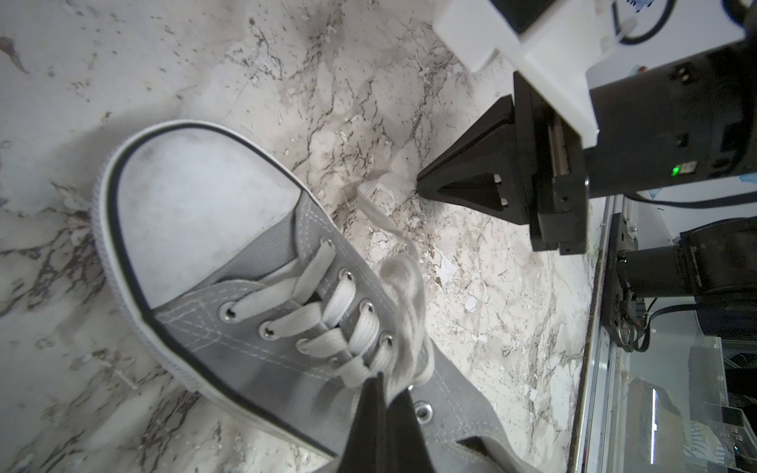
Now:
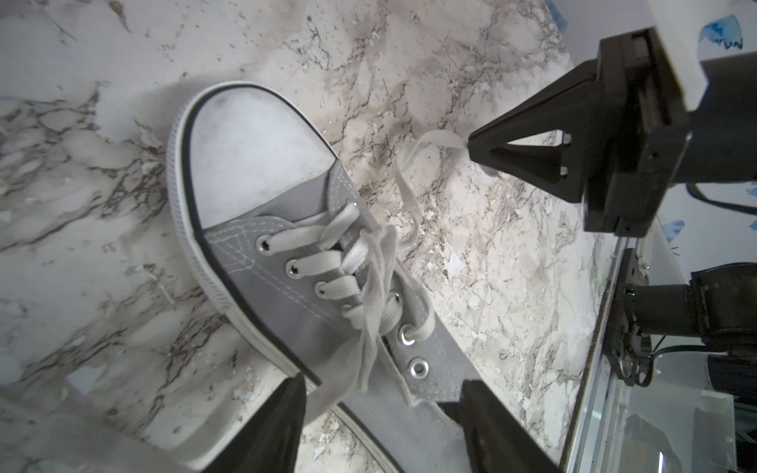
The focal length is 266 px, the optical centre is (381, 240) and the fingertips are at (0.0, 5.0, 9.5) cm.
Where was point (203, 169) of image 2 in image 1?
[139, 240]
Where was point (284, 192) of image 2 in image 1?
[244, 249]
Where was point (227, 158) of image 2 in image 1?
[167, 222]
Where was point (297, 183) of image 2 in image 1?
[258, 234]
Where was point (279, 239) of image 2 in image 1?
[245, 304]
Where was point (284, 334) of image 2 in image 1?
[269, 403]
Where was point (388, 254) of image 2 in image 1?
[373, 291]
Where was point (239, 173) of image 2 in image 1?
[185, 237]
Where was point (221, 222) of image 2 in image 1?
[172, 298]
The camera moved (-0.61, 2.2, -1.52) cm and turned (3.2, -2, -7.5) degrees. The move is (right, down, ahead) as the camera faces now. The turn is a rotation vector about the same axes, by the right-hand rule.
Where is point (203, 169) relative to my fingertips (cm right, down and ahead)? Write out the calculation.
Same point in image 1: (139, 240)
Lens distortion: small, but non-square pixels can throw off triangulation
Depth by eye ≈ 10.9 cm
Right of the camera = (x − centre x) × depth / focal length = (203 − 381) × 10.9 / 266 = -7.3 cm
Down from the camera = (y − centre y) × depth / focal length = (169 − 240) × 10.9 / 266 = -2.9 cm
Offset = (right, down, depth) − fingertips = (-7.3, -2.9, 10.9) − (0.0, 5.0, 9.5) = (-7.3, -7.9, 1.4) cm
Between the fingers? no
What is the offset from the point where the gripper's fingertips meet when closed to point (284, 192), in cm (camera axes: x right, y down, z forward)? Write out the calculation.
Same point in image 1: (244, 249)
Lens distortion: small
Corrected for the turn = (244, 249) rotated by (-3.2, 2, 7.5) degrees = (254, 246)
Shift in y = 246 − 192 = 54 px
Pixels from centre = 246 − 240 = 6 px
Depth = (focal length × move down − pixels from centre × move ahead) / shift = (266 × 2.2 − 6 × (-1.52)) / 54 = (585.2 − (-9.12)) / 54 = 594.32 / 54 = 11.0 cm
Right of the camera = (x − centre x) × depth / focal length = (284 − 381) × 11.0 / 266 = -4.0 cm
Down from the camera = (y − centre y) × depth / focal length = (192 − 240) × 11.0 / 266 = -2.0 cm
Offset = (right, down, depth) − fingertips = (-4.0, -2.0, 11.0) − (0.0, 5.0, 9.5) = (-4.0, -7.0, 1.5) cm
Between the fingers? no
